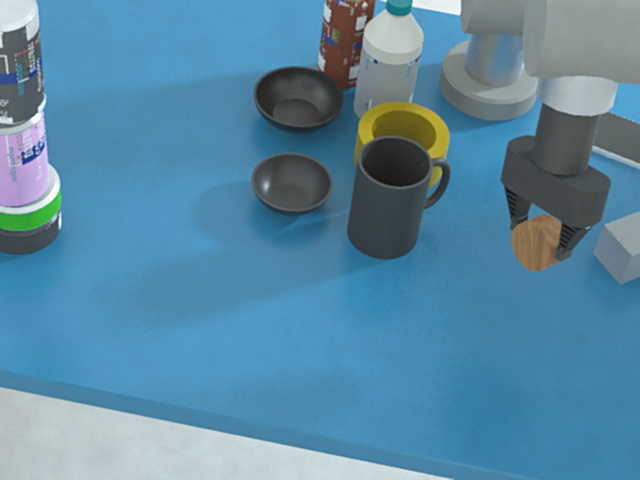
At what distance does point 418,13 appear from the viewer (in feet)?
5.693

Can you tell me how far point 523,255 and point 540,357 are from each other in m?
0.123

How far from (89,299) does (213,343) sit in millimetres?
141

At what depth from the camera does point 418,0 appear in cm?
291.0

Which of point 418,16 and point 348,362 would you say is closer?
point 348,362

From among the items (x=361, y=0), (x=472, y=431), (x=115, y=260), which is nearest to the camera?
(x=472, y=431)

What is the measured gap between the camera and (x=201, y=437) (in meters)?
2.090

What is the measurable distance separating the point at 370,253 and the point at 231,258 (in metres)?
0.153

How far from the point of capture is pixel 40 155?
131.5cm

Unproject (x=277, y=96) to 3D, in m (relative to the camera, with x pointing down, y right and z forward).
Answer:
(-0.175, -0.052, 1.587)

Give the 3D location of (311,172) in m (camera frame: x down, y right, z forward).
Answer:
(-0.077, -0.010, 1.493)

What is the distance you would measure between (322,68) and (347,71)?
0.033 metres

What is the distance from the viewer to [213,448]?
81.82 inches

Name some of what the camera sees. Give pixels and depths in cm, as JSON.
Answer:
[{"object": "cube", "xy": [621, 248], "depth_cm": 141.8}]

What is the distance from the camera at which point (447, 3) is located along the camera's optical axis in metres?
2.912

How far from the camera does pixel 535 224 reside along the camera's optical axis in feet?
4.217

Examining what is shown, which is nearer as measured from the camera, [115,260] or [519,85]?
[115,260]

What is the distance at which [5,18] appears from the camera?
3.887 feet
